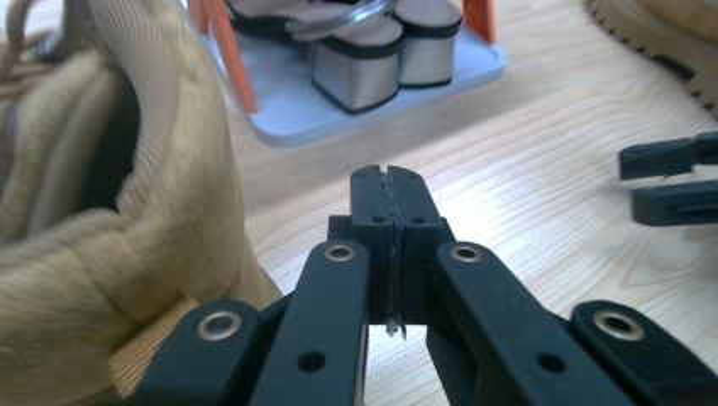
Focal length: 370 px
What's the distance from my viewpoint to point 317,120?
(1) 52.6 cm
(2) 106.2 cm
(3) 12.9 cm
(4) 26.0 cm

(4)

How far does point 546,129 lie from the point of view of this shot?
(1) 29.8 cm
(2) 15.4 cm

(1)

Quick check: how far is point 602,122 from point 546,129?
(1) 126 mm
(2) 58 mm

(2)

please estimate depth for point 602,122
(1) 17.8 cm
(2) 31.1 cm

(2)

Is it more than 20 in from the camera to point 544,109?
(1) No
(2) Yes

(1)

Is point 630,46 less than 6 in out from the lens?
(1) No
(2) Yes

(1)

